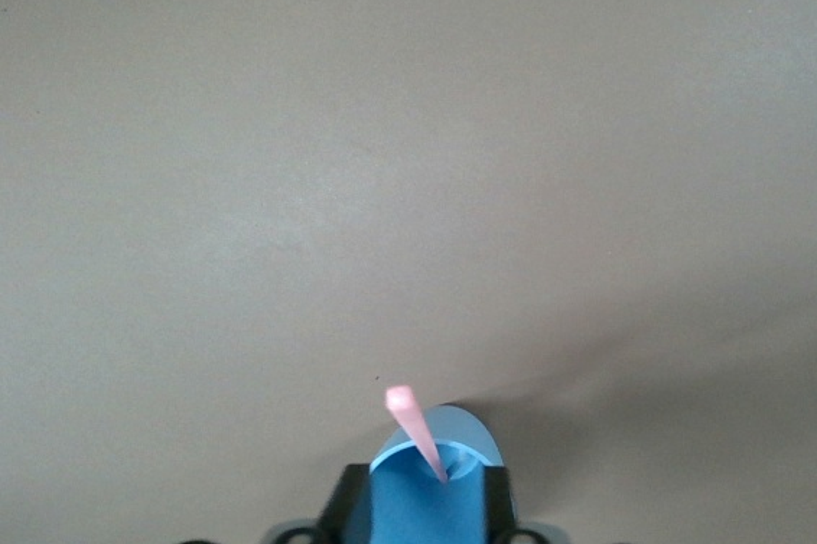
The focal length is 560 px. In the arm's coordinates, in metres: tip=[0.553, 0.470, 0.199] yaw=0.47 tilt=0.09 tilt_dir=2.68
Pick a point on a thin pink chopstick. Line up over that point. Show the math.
Thin pink chopstick: pixel (416, 435)
Where the gripper would land: (462, 373)
Gap right in the picture ≈ -0.011 m
Gap up in the picture ≈ 0.000 m
Picture right, in the arm's axes = (cos(yaw), sin(yaw)) = (cos(0.47), sin(0.47)) = (0.892, 0.453)
Picture up, in the arm's axes = (-sin(yaw), cos(yaw)) = (-0.453, 0.892)
Move = gap right * picture right + gap up * picture up = -0.011 * (0.892, 0.453) + 0.000 * (-0.453, 0.892) = (-0.010, -0.005) m
Goal = tip + move = (0.553, 0.470) + (-0.010, -0.005) = (0.543, 0.465) m
Length of the move = sqrt((-0.010)^2 + (-0.005)^2) = 0.011 m
Already lined up (within 0.02 m)? 0.011 < 0.02, so yes
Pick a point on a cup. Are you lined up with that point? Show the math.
Cup: pixel (425, 530)
Where the gripper would land: (462, 373)
Gap right in the picture ≈ -0.018 m
Gap up in the picture ≈ -0.078 m
Picture right, in the arm's axes = (cos(yaw), sin(yaw)) = (cos(0.47), sin(0.47)) = (0.892, 0.453)
Picture up, in the arm's axes = (-sin(yaw), cos(yaw)) = (-0.453, 0.892)
Move = gap right * picture right + gap up * picture up = -0.018 * (0.892, 0.453) + (-0.078) * (-0.453, 0.892) = (0.019, -0.078) m
Goal = tip + move = (0.553, 0.470) + (0.019, -0.078) = (0.572, 0.392) m
Length of the move = sqrt(0.019^2 + (-0.078)^2) = 0.080 m
Lined up (within 0.02 m)? 0.080 >= 0.02, so no
